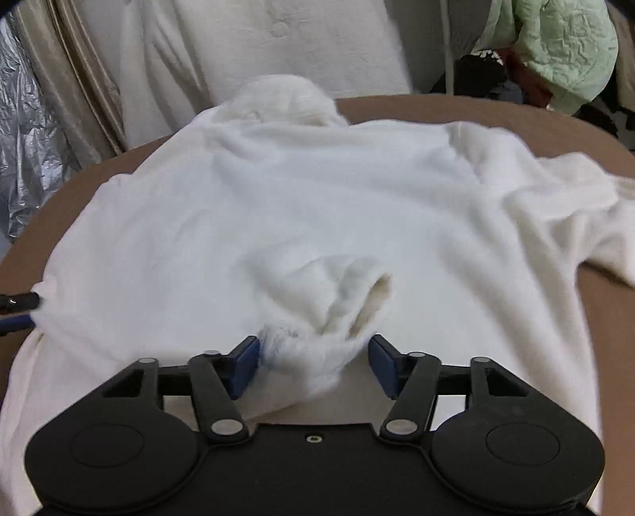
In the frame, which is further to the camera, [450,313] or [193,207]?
[193,207]

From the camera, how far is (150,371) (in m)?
0.080

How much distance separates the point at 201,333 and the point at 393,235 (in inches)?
5.60

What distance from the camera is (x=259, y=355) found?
0.126 m

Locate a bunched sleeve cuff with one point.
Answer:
(318, 318)

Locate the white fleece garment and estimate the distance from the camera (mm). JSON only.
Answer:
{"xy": [318, 206], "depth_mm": 231}

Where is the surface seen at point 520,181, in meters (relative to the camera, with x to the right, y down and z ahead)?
(0.181, -0.083, 0.205)

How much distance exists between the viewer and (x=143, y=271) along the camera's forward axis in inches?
9.05

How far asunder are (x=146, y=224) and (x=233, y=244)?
0.427 ft

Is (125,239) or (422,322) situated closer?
(422,322)

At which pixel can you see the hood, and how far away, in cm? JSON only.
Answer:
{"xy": [282, 99], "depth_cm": 31.3}

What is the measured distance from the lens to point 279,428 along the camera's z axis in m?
0.058

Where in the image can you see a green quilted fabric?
(556,44)

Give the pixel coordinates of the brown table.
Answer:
[607,318]

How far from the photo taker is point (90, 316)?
209 mm

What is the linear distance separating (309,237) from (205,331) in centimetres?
9.6

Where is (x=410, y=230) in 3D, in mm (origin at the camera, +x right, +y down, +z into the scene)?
(68, -32, 197)

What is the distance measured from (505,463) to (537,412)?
0.022m

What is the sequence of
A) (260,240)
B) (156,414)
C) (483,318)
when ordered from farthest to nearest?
(260,240)
(483,318)
(156,414)

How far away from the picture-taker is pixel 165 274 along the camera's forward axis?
0.717ft

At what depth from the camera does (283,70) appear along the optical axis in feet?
1.859

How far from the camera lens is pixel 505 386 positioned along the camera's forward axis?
0.240 ft
